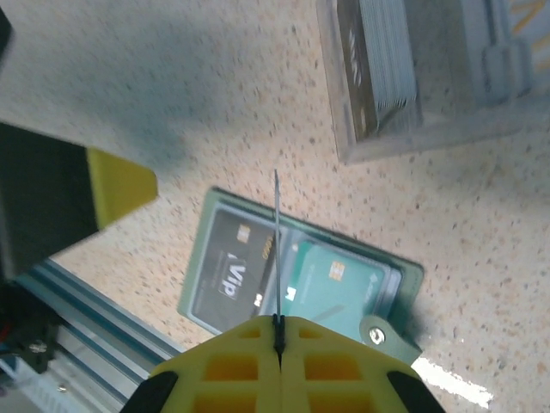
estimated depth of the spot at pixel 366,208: 8.1 in
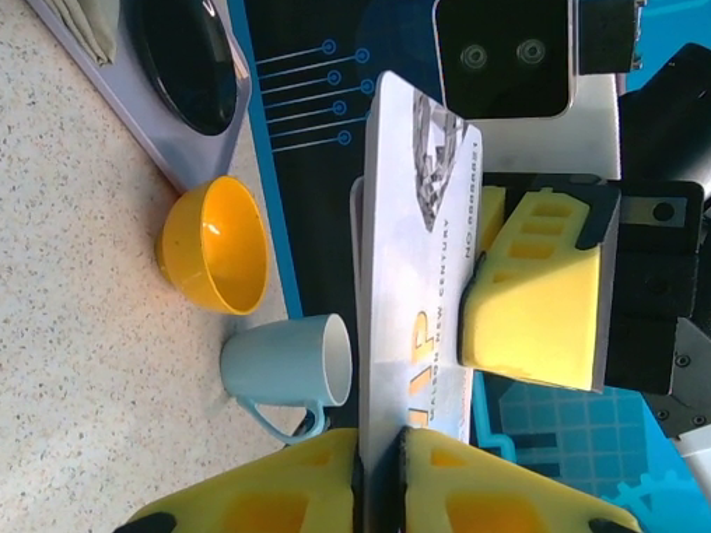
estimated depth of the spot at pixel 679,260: 6.5 in
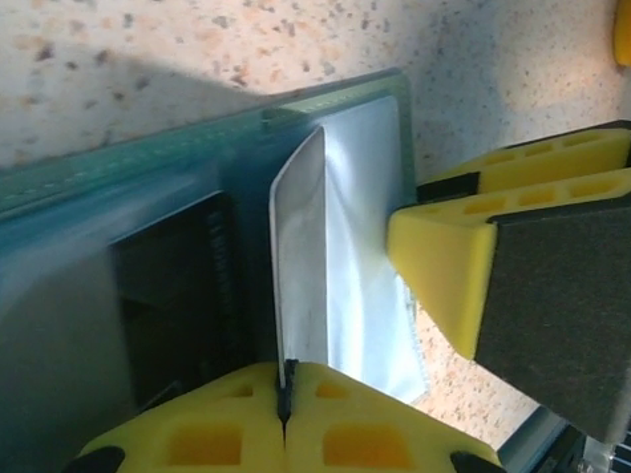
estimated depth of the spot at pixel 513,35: 8.0 in
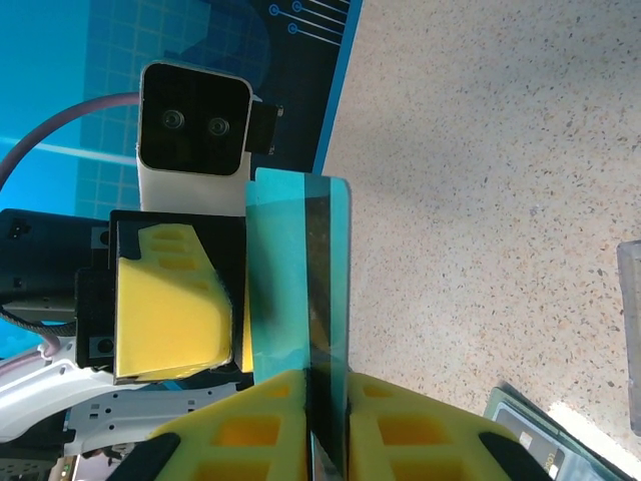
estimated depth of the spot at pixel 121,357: 4.1 in
